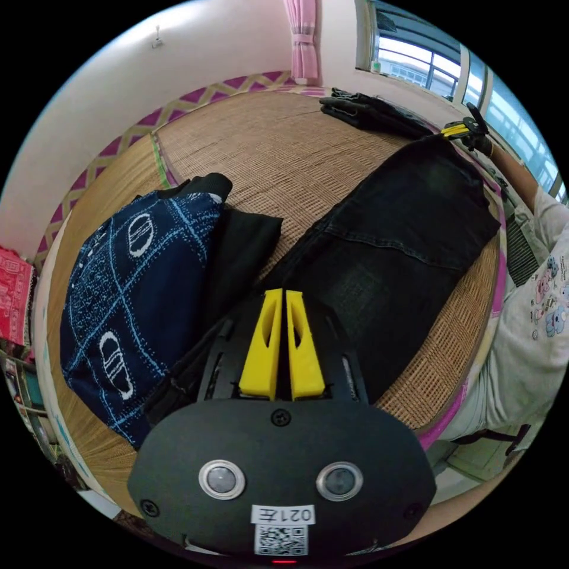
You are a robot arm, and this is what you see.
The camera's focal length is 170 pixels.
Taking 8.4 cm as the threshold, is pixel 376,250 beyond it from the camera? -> Yes.
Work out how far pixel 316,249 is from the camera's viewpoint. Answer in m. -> Approx. 0.194 m.
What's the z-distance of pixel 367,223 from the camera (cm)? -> Approx. 20.9 cm.
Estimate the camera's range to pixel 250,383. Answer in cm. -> Approx. 6.2 cm.
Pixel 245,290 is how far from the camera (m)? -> Approx. 0.180 m.
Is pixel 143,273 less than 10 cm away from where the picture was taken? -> No.
